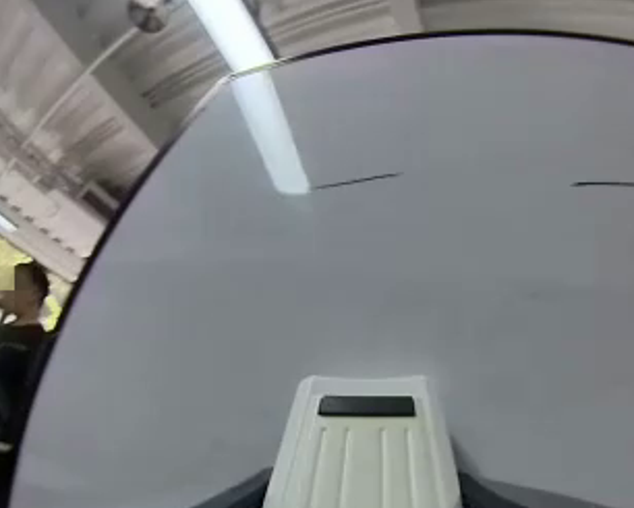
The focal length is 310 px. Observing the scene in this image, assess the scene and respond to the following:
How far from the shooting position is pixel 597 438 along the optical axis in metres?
0.077

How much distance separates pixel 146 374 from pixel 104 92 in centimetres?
241.8

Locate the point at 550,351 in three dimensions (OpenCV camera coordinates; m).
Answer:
(0.097, 0.039, 0.105)

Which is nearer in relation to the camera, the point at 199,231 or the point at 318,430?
the point at 318,430

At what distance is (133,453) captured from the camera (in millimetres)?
149

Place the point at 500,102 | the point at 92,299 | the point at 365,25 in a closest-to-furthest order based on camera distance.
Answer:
the point at 500,102, the point at 92,299, the point at 365,25

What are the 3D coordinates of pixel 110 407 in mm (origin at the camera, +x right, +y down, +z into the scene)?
(-139, 94, 176)

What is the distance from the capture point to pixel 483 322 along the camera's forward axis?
124 mm

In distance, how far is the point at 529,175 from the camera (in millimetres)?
167

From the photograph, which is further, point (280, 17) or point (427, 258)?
point (280, 17)

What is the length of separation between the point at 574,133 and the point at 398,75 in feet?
0.613

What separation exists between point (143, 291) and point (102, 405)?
0.088 m

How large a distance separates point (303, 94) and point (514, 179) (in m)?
0.258

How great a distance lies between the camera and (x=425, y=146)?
0.705 feet

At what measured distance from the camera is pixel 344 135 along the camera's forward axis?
0.258 meters

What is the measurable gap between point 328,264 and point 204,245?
0.350 ft

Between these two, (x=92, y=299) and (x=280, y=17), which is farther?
(x=280, y=17)

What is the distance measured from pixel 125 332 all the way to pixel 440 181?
0.241 metres

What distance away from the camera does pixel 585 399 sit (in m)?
0.087

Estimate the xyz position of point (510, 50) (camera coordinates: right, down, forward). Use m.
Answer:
(0.201, -0.233, 0.283)

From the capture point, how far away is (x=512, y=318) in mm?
120

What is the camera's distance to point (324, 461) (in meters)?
0.083

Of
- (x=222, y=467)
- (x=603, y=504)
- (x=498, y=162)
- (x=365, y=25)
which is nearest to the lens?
(x=603, y=504)
